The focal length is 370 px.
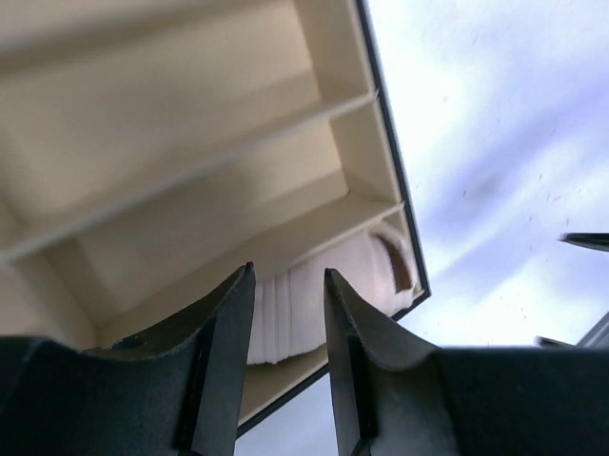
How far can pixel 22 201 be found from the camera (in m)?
0.153

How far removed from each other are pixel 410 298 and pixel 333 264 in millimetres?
51

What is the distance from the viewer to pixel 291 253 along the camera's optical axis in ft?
0.602

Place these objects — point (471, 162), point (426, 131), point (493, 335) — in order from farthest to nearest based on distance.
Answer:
point (493, 335) > point (471, 162) > point (426, 131)

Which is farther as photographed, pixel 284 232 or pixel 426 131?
pixel 426 131

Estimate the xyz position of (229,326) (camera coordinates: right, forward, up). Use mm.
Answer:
(-20, 103, -27)

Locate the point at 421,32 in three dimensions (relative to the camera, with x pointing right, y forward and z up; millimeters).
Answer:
(76, 237, 127)

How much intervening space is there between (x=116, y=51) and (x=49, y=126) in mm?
43

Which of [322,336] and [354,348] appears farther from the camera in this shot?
[322,336]

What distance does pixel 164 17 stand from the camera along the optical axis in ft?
0.540

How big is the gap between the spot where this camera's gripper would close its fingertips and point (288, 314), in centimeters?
2.9

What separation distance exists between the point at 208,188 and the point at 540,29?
293mm

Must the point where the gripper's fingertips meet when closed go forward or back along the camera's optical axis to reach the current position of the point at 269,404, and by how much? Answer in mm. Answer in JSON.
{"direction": "forward", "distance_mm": 20}

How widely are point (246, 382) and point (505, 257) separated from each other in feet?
0.886

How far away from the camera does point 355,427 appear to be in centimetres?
6.6

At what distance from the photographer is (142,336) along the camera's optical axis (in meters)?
0.077

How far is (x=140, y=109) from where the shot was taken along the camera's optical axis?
16.7cm

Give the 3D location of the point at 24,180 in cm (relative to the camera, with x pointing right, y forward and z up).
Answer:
(-11.5, 15.1, 2.1)

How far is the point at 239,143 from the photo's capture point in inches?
7.46

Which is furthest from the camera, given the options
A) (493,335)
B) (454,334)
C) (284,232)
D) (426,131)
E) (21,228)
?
(493,335)

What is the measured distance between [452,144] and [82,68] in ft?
0.771

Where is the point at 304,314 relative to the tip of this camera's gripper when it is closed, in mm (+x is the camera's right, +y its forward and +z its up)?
(6, 22, -21)

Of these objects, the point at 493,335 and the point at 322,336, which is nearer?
the point at 322,336

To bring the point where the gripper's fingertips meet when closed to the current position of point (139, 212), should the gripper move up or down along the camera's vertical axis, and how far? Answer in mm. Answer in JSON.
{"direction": "up", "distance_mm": 26}

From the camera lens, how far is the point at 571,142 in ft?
1.149

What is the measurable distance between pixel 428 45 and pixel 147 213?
0.670ft

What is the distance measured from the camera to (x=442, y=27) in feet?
0.804
